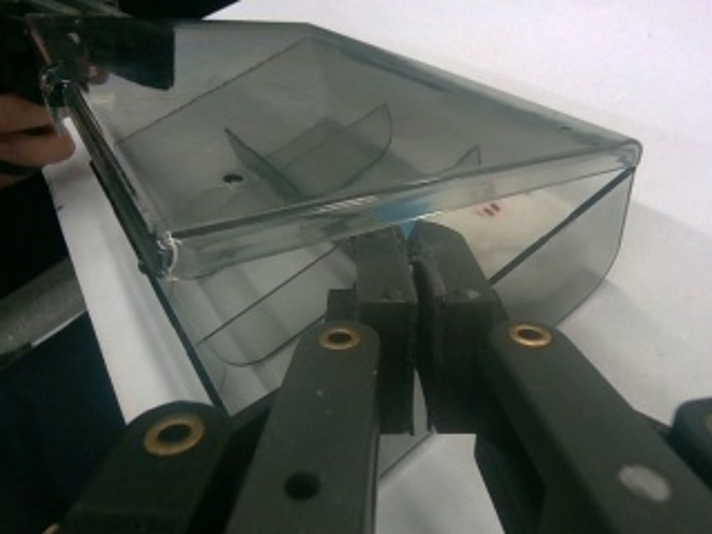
Prompt: Say how far the surface at (570, 136) is from the surface at (679, 52). Answer in a sentence.
Response: I get 160 mm.

Prompt: Estimate the distance from the camera to the surface at (394, 386). Tell me briefly.
Response: 79 mm or so.

Prompt: Okay, the surface at (334, 339) versus the surface at (579, 74): which one's closer to the camera? Answer in a sentence.
Response: It looks like the surface at (334, 339) is nearer.

Prompt: What's the camera's distance to the surface at (679, 52)? Tell me briefly.
Response: 229 mm.

Prompt: How far does the surface at (570, 136) lie from the point of view of this shot? Tell me briefly.
Response: About 127 mm.

